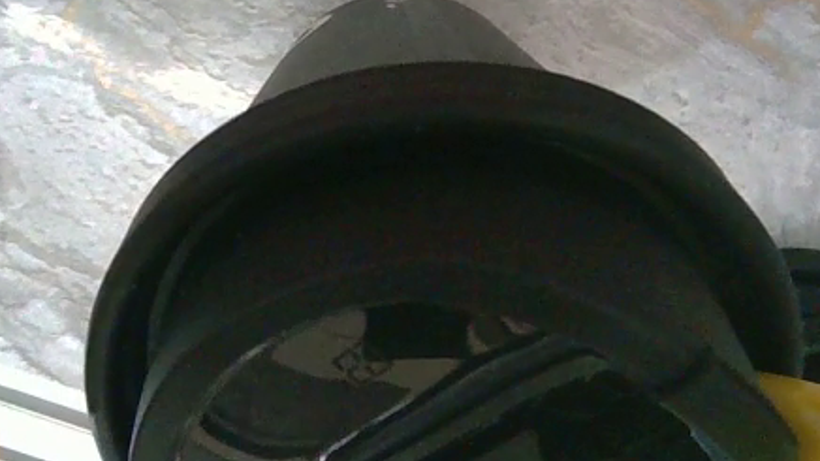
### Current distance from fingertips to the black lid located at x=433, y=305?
2.6 cm away.

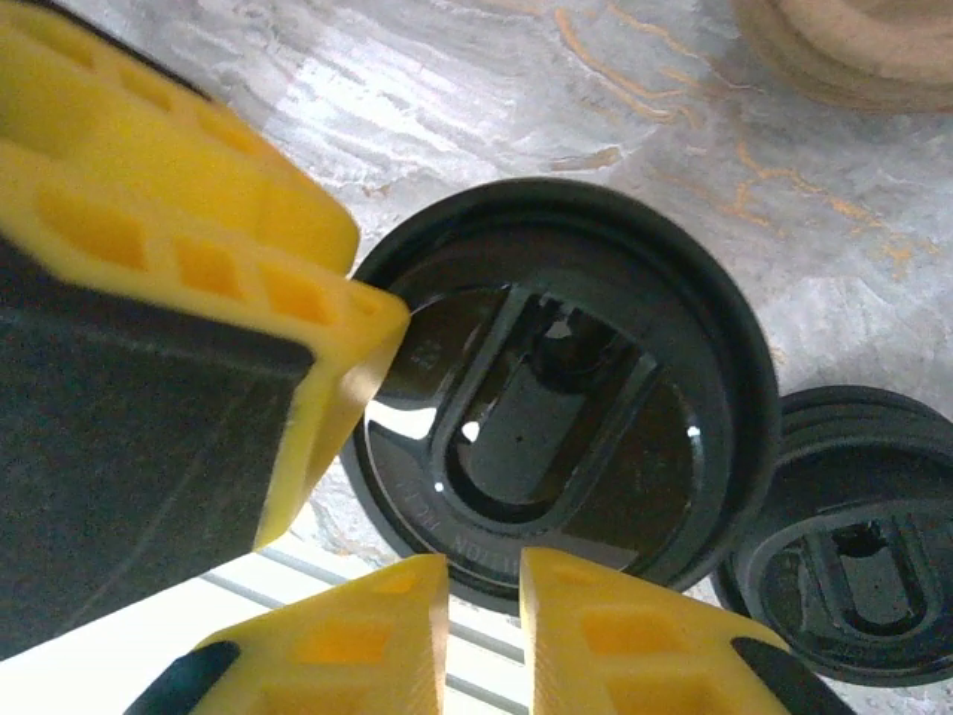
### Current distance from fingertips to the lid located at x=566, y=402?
3.1 cm away.

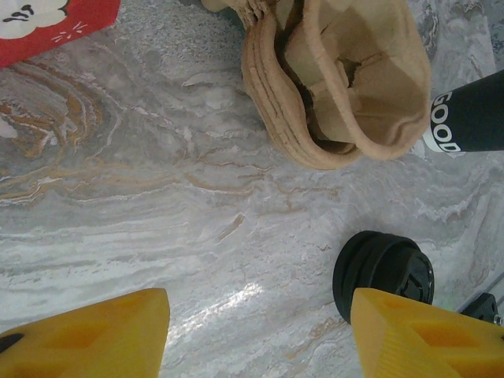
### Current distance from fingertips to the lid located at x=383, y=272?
18.0 cm away.

